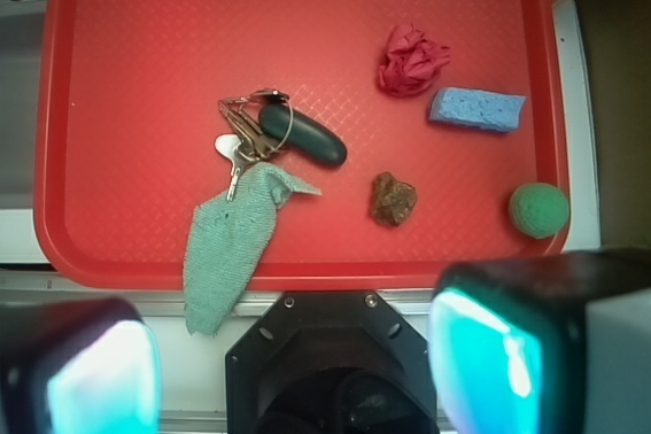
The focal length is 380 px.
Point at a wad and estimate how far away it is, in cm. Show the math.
Location: (411, 60)
Endpoints: (389, 95), (426, 37)
Size in the image = sqrt((426 - 389)^2 + (95 - 37)^2) = 69 px
True size: about 5.1 cm
Distance = focal length * true size / size in the image = 380 * 5.1 / 69 = 28.1 cm
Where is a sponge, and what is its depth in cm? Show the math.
Location: (477, 109)
Endpoints: (432, 103), (521, 115)
Size in the image = sqrt((521 - 432)^2 + (115 - 103)^2) = 90 px
True size: about 6.8 cm
Distance = focal length * true size / size in the image = 380 * 6.8 / 90 = 28.7 cm
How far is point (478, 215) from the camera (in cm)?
28.7
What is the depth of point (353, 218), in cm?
28.4
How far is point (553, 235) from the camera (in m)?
0.273
